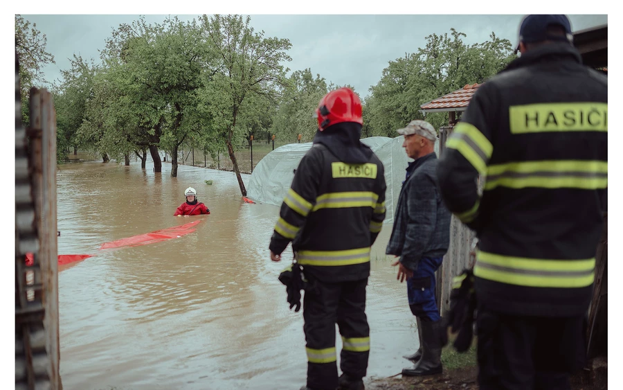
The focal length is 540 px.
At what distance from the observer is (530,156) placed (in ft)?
7.39

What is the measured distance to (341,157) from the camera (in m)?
3.60

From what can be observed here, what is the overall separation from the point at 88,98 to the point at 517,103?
41.7 metres

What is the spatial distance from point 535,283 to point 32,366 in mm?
2445

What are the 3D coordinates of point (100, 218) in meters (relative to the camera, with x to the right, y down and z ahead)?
(-5.96, 0.67, 15.34)

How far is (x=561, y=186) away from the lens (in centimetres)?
224

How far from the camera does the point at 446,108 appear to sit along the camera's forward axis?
10.9 metres

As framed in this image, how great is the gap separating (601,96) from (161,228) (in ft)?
39.6

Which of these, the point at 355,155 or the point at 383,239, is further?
the point at 383,239

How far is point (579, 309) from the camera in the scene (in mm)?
2291

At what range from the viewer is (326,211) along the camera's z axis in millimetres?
3570

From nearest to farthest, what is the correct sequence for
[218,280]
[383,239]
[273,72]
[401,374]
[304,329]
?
[304,329]
[401,374]
[218,280]
[383,239]
[273,72]

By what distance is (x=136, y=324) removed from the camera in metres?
5.95

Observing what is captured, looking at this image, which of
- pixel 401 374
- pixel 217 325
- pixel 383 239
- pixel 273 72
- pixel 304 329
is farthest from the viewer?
pixel 273 72

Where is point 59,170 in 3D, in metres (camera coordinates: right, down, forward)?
(-18.19, -1.80, 39.22)

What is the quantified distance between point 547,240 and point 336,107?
1855mm

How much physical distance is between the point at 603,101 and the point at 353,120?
1730 mm

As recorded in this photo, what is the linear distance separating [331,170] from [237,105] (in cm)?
1726

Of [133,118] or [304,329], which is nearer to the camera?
[304,329]

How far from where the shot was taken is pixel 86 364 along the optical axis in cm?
479

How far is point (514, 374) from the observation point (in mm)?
2289

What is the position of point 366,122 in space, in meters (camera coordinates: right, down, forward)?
(4.71, -6.23, 46.47)

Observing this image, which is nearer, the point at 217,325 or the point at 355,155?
the point at 355,155
